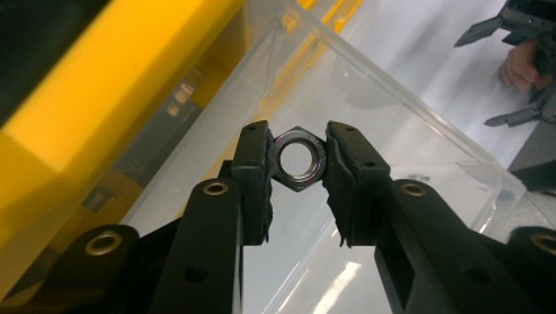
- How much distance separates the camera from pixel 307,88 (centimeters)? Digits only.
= 37.0
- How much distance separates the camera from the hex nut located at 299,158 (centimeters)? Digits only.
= 36.5
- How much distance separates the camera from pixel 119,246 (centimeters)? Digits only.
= 6.1
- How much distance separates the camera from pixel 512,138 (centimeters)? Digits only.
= 38.6
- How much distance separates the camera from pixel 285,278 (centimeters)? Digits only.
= 35.8
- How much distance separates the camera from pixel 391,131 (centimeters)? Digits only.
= 37.7
